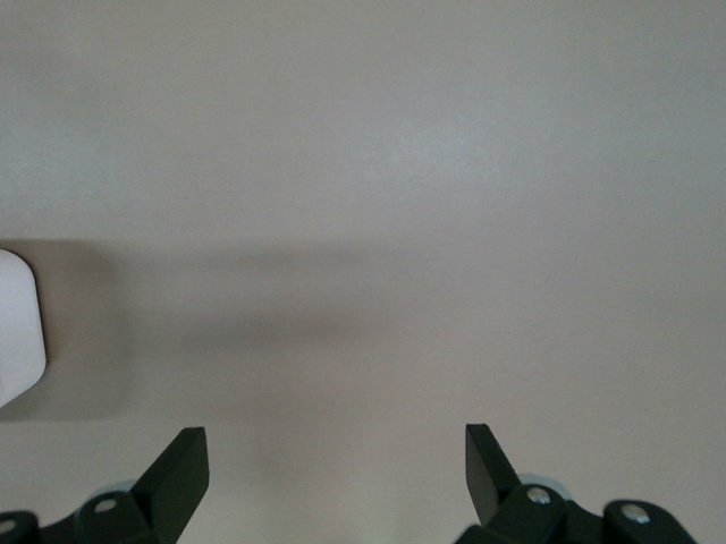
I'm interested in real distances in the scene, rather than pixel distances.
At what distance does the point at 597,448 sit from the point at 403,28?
615mm

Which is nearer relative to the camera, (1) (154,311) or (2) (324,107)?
(2) (324,107)

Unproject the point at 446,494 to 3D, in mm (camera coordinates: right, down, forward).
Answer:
(117, 321, 632)

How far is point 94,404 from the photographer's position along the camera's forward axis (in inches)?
24.19

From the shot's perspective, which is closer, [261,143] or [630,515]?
[630,515]

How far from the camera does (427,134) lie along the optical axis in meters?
0.540

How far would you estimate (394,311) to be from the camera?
58.3 cm

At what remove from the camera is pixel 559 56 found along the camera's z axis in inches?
20.49

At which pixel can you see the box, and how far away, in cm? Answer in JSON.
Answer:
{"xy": [18, 329], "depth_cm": 52.5}

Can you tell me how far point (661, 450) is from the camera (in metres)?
0.612

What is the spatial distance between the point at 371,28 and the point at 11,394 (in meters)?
0.613

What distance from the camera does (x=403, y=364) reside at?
0.597 metres

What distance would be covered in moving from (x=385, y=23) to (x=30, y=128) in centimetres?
46.0

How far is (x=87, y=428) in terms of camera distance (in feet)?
2.041

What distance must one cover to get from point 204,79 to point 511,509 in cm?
57.0

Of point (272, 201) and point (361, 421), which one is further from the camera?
point (361, 421)

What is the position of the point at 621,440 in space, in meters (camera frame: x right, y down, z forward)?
(0.359, 0.234, 0.611)

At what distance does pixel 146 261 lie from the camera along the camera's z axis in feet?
1.889
